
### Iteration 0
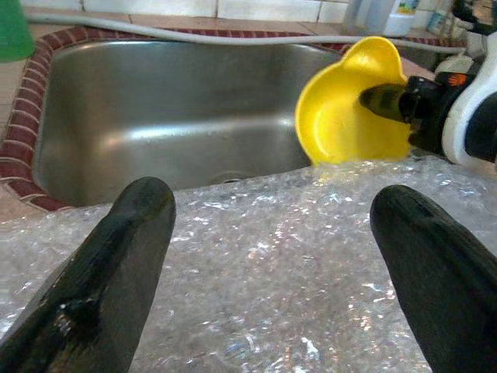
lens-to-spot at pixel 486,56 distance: 20.8 cm.
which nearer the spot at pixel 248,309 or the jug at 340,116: The spot at pixel 248,309.
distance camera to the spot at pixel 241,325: 11.0 cm.

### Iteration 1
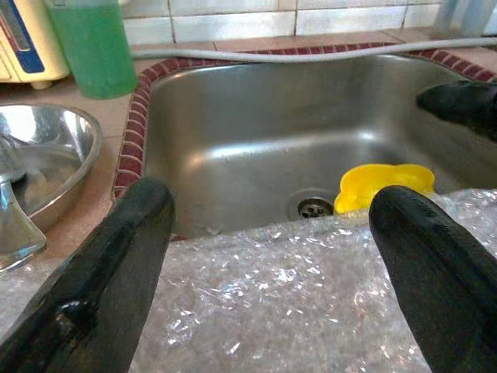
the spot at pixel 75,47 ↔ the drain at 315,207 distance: 32.4 cm.
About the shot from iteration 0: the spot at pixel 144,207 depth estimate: 8.3 cm.
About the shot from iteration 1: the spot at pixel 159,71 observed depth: 38.9 cm.
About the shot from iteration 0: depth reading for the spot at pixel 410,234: 7.9 cm.
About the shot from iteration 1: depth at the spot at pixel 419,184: 35.5 cm.
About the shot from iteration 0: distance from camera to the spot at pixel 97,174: 38.2 cm.
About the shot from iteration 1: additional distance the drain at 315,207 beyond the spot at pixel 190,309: 30.0 cm.
